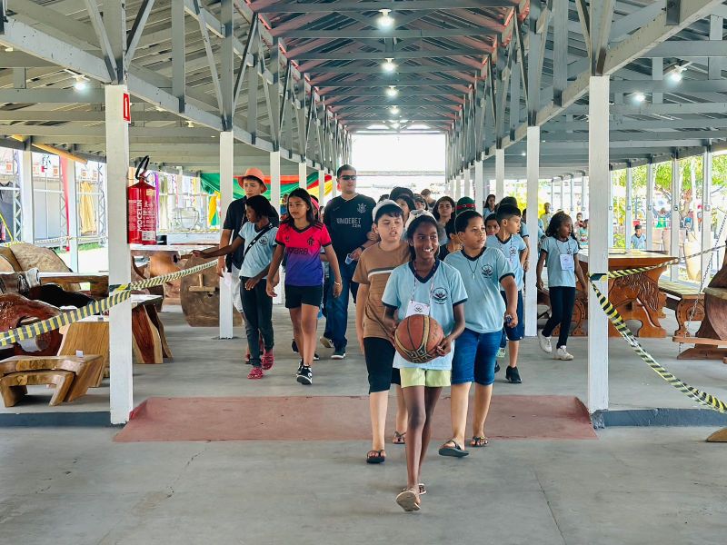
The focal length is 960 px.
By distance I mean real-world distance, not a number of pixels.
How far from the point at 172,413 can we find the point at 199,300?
546 centimetres

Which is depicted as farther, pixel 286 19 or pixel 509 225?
pixel 286 19

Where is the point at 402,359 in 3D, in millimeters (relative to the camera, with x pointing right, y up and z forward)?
(206, -464, 5117)

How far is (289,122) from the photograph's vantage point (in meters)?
18.6

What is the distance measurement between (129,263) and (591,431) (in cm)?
352

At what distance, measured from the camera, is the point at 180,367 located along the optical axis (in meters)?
9.27

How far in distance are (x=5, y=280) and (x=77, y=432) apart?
3494 millimetres

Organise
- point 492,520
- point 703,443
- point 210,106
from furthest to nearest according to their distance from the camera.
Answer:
1. point 210,106
2. point 703,443
3. point 492,520

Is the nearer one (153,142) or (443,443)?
(443,443)

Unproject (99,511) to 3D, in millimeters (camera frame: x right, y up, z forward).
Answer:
(-1365, -1238, 4953)

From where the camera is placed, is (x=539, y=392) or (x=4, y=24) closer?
(x=4, y=24)

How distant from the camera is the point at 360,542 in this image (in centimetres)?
445

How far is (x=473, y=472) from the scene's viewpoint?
567 centimetres

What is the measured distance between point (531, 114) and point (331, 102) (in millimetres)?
16321

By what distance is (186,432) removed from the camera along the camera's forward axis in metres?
6.81

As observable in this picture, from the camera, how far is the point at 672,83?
12.9m

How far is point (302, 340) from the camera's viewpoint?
8469 mm

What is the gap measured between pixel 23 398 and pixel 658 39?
17.7 ft

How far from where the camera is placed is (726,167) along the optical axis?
1859 inches

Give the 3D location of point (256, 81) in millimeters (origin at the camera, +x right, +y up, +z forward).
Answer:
(-1545, 2767, 13859)

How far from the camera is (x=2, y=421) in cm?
701

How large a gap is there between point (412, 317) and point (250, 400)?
287cm

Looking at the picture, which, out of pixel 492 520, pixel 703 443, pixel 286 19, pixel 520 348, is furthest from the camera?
pixel 286 19
